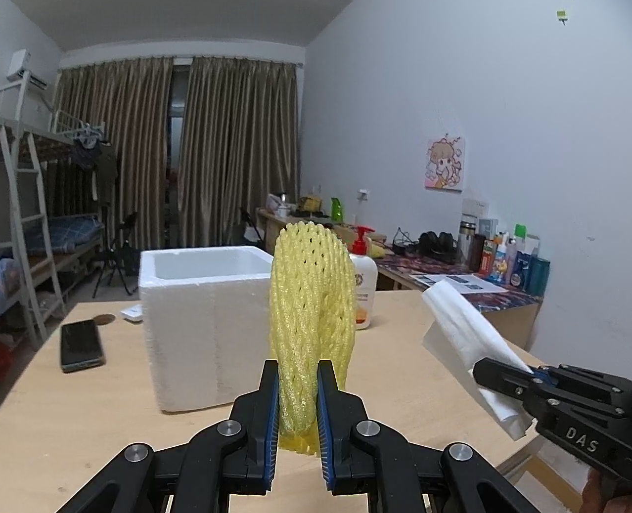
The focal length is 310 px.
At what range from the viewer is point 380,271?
3.856 feet

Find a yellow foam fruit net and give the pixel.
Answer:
(312, 303)

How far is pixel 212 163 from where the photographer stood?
11.353 ft

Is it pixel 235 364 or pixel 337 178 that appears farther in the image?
pixel 337 178

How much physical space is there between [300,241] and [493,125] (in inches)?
60.12

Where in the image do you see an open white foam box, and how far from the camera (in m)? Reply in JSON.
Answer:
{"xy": [205, 327], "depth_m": 0.297}

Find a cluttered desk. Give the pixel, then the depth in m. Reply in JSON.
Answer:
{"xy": [476, 276], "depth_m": 1.164}

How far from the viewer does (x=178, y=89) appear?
3.244 metres

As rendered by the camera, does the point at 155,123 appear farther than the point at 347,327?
Yes

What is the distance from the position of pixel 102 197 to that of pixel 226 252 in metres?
3.371

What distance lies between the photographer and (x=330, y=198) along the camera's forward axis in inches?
118.83

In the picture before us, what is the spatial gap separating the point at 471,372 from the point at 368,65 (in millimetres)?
2702

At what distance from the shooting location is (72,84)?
252.2cm

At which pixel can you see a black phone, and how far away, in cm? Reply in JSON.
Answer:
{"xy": [82, 345], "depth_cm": 37.6}

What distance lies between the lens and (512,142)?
1.125 m

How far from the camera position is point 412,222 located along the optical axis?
1866 millimetres

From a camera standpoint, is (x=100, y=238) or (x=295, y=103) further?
(x=295, y=103)

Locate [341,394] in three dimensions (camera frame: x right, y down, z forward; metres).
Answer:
(0.009, 0.045, 0.093)

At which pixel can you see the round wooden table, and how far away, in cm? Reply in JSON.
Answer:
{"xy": [97, 421], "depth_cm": 24.7}

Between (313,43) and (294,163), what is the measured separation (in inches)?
69.06

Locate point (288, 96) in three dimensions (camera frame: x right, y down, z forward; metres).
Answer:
(-0.329, -2.143, 3.657)

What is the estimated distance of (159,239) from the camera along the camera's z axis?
3.444 meters
